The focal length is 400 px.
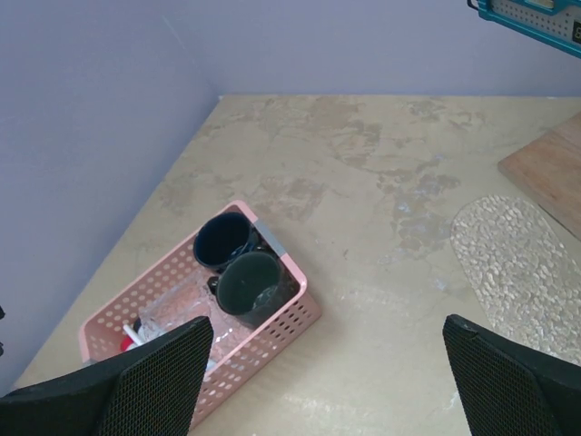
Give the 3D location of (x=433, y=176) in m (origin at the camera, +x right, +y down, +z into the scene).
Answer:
(0.215, -0.062, 0.573)

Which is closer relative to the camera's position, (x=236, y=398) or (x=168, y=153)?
(x=236, y=398)

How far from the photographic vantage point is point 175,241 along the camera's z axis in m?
0.74

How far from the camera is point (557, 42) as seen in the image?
10.14 inches

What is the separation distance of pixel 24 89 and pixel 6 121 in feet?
0.19

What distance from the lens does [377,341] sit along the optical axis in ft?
1.55

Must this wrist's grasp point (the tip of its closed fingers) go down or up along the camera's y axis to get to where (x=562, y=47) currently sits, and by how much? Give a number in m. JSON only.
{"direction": "up", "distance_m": 0.158}

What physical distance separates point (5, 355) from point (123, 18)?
63.2cm

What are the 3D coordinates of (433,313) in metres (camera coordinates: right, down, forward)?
(0.174, 0.116, 0.461)

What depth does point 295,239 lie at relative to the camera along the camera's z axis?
24.38 inches

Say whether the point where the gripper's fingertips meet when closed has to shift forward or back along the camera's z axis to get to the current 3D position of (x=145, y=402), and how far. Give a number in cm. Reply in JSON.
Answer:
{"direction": "back", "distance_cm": 5.0}

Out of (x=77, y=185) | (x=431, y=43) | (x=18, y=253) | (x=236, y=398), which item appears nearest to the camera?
(x=236, y=398)

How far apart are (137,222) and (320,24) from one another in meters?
0.51

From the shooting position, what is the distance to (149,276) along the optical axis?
1.965 feet

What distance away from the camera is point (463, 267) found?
47.6 centimetres

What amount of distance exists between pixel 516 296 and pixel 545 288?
33 millimetres

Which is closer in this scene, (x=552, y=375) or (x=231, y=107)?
(x=552, y=375)

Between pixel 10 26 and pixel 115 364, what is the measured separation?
0.74 m

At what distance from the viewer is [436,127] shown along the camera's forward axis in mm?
625

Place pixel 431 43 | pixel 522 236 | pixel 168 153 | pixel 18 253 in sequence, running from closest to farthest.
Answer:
1. pixel 522 236
2. pixel 431 43
3. pixel 18 253
4. pixel 168 153

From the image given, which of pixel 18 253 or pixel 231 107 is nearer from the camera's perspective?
pixel 18 253

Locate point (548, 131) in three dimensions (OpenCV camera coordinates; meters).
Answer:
(0.373, -0.126, 0.530)

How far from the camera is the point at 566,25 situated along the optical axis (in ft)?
0.80

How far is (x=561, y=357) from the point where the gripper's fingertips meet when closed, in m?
0.37

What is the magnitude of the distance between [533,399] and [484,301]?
16.26 inches

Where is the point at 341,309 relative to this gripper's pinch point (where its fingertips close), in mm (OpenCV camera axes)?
(55, 83, 374)

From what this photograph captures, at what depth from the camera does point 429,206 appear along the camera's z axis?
1.795 ft
